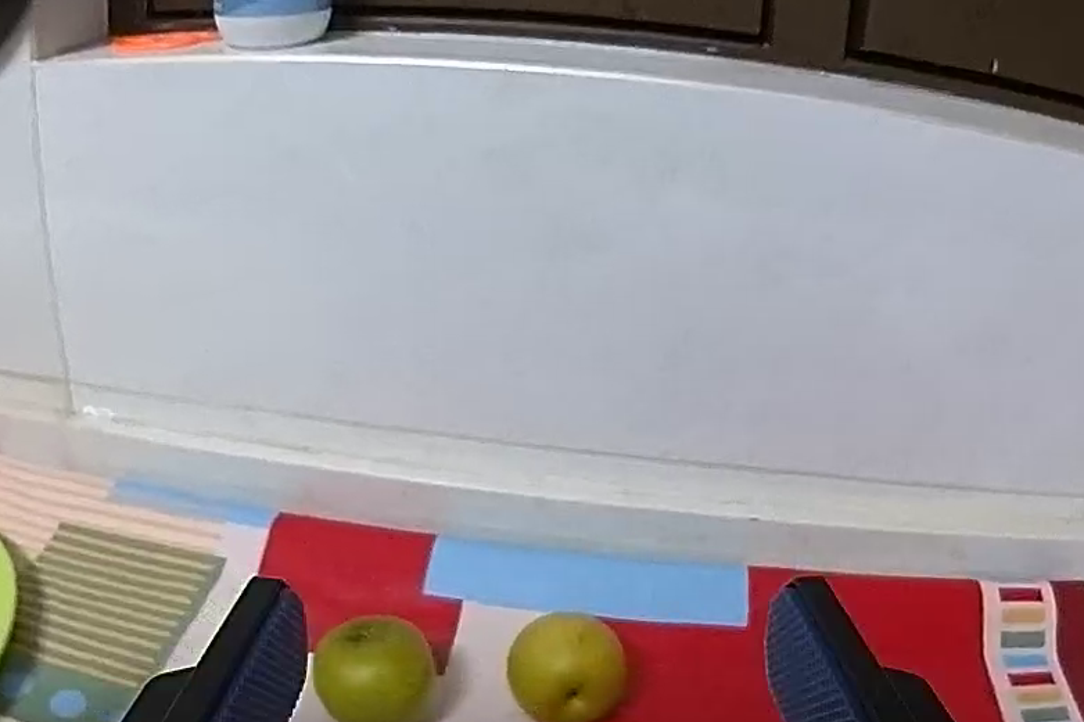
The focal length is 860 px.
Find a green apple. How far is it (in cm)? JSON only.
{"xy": [566, 658], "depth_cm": 32.0}
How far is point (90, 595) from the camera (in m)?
0.37
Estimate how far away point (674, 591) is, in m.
0.40
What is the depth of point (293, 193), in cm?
38.7
